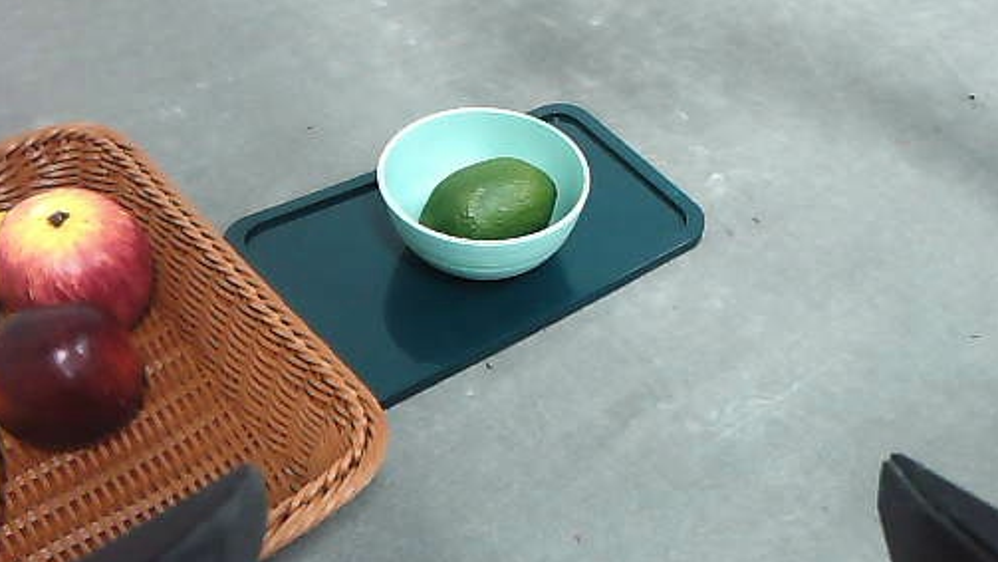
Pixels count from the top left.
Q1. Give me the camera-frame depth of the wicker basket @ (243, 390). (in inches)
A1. Somewhere near 17.1 inches.

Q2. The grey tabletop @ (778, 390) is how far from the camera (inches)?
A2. Around 19.5 inches.

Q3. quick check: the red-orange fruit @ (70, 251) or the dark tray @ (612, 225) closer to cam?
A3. Closer: the red-orange fruit

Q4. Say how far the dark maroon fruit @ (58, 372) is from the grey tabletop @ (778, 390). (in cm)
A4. Approximately 35.0 centimeters.

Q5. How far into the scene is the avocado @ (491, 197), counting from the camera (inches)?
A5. The avocado @ (491, 197) sits about 19.9 inches away.

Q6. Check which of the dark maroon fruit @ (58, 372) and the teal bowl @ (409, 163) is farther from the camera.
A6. The teal bowl is the farther one.

